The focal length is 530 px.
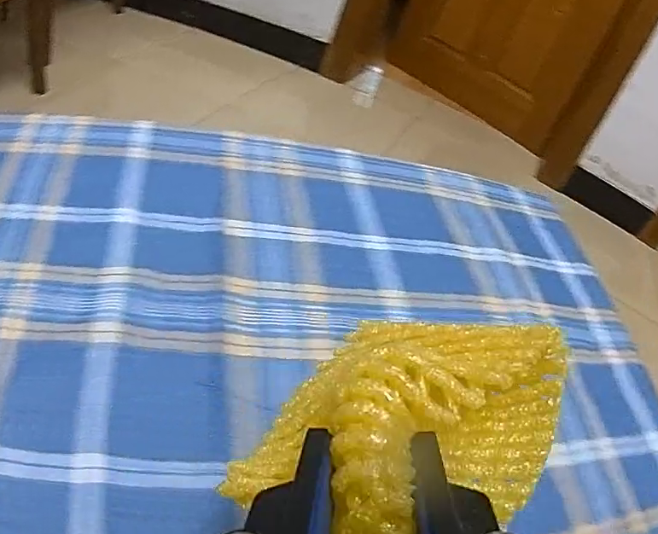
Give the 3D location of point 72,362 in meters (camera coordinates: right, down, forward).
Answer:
(-0.114, 0.039, 0.210)

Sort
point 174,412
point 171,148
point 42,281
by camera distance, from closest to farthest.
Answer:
point 174,412 < point 42,281 < point 171,148

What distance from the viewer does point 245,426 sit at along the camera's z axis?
21.1 cm

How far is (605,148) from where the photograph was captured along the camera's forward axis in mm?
1601

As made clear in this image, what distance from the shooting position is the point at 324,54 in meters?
1.843

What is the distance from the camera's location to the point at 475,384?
126mm

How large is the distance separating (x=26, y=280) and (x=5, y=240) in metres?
0.035

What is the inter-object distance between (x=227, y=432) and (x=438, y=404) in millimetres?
114

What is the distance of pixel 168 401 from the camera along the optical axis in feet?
0.686

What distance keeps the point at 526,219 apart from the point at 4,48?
1.952 meters

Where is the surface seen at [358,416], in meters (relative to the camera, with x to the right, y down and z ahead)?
(0.007, 0.035, 0.118)

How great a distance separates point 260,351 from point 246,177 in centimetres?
13.9

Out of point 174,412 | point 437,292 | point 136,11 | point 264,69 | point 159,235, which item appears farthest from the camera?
point 136,11

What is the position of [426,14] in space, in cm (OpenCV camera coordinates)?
(37.4, -104.4, 195.3)

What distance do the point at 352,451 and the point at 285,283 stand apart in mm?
172

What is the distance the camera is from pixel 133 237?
272mm

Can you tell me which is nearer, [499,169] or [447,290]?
[447,290]

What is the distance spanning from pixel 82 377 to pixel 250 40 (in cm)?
195.9

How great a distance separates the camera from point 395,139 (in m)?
1.657

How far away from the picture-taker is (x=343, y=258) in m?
0.304

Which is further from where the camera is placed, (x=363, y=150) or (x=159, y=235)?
(x=363, y=150)

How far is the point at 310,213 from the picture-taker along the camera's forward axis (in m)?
0.327

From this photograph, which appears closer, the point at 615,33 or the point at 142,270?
the point at 142,270
